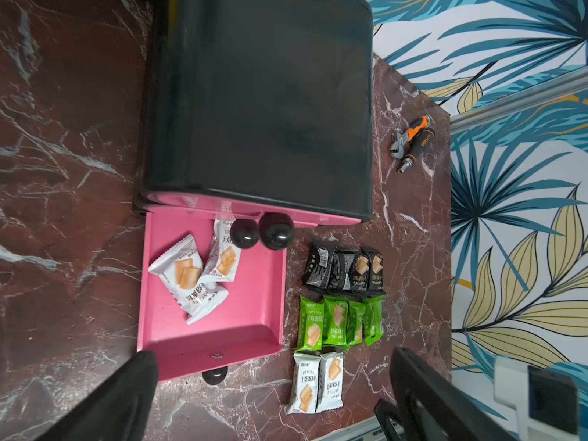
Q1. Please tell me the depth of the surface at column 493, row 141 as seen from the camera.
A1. 0.744 metres

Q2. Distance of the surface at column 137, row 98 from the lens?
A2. 0.275 metres

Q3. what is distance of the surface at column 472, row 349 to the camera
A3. 0.714 metres

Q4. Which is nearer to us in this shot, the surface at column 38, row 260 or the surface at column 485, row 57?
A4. the surface at column 38, row 260

